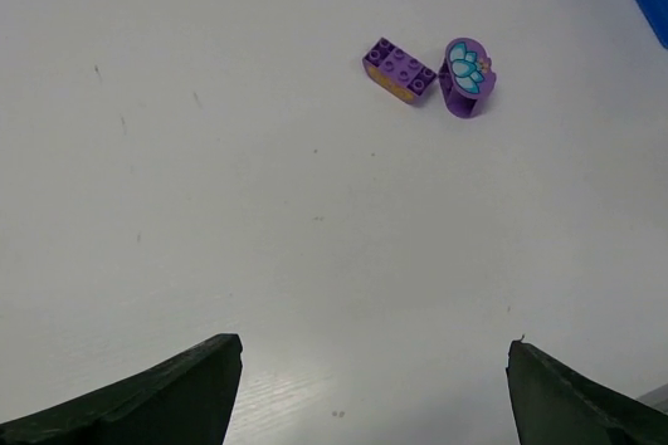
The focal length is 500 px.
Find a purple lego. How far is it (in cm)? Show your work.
Position in the image: (398, 72)
Opposite edges: (369, 52), (425, 90)
Span in the image = sqrt((425 - 369)^2 + (90 - 52)^2) = 68 px
Real span ≈ 6.2 cm
Depth = focal length * real span / span in the image = 500 * 6.2 / 68 = 45.6 cm
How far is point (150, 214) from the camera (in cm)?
39.7
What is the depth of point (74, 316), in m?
0.371
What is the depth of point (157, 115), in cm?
41.8
